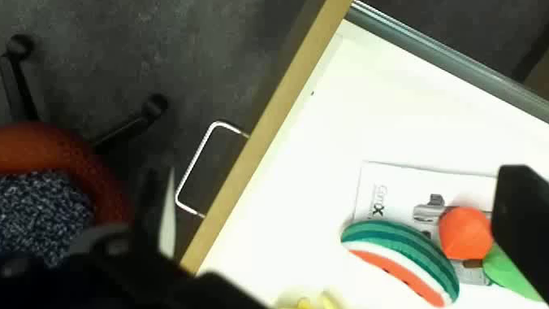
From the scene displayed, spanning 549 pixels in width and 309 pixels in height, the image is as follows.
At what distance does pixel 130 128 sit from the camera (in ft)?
4.345

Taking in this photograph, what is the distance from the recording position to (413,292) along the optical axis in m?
0.686

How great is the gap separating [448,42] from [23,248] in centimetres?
92.7

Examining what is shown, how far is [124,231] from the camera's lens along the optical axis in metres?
0.122

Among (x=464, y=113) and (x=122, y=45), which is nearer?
(x=464, y=113)

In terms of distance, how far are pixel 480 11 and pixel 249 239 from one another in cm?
83.9

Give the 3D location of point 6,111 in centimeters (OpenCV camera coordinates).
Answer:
(-67.3, -10.5, 143.5)

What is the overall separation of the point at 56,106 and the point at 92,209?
1.973ft

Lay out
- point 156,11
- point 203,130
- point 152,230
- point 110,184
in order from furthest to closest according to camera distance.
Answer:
point 203,130
point 156,11
point 110,184
point 152,230

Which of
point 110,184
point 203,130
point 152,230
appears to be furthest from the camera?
point 203,130

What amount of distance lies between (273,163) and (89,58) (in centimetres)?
88.5

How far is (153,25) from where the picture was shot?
51.63 inches

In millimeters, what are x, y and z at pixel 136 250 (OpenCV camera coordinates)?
(-27, 19, 115)

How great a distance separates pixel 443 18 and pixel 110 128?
797mm

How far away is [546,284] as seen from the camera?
0.475 feet

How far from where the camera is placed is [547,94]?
109.0 cm

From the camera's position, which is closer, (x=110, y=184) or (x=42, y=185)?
(x=42, y=185)

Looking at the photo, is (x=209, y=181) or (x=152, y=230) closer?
(x=152, y=230)

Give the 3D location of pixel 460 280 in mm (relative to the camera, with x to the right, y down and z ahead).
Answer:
(192, 129, 655)

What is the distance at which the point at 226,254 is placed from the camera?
67.1cm

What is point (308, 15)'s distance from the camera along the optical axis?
0.504 metres

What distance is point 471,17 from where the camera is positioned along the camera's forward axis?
1.261 m

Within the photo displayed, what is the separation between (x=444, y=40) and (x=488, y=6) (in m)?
0.105
